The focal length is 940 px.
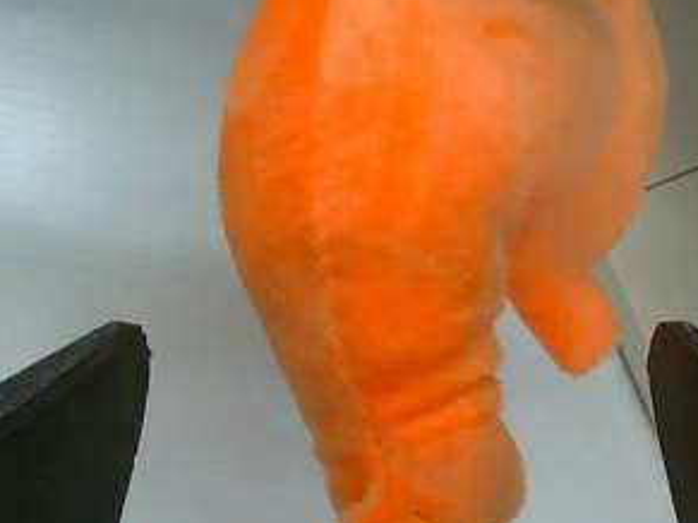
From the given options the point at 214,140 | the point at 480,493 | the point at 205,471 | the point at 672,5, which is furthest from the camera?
the point at 672,5

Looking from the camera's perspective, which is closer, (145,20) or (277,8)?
(277,8)

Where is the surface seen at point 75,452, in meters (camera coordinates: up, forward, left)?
(-0.024, 0.123, 0.034)

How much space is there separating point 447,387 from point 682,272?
39.0 centimetres

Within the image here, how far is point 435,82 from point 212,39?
32.6 centimetres

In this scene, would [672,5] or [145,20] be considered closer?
[145,20]

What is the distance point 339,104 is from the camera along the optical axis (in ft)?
0.429

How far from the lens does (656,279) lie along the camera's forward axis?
474mm

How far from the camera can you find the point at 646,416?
477 millimetres

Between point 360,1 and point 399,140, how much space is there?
23mm

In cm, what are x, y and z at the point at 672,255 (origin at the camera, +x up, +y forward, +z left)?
(0.3, 48.1, -17.0)

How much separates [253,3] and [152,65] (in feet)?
0.202

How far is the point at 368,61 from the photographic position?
0.438 feet

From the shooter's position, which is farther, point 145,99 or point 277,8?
point 145,99

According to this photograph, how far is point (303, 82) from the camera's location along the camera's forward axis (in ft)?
0.434

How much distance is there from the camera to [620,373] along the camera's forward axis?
1.571 feet

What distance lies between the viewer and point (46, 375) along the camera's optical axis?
121 mm

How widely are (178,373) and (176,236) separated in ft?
0.193

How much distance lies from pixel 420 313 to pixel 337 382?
1.4 centimetres

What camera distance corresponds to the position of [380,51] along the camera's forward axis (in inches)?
5.29

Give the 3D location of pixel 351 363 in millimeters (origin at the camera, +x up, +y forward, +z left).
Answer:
(-13, 125, -1)

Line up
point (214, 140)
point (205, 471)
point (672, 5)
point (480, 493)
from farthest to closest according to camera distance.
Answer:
point (672, 5)
point (214, 140)
point (205, 471)
point (480, 493)

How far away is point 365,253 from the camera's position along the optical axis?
0.412 feet
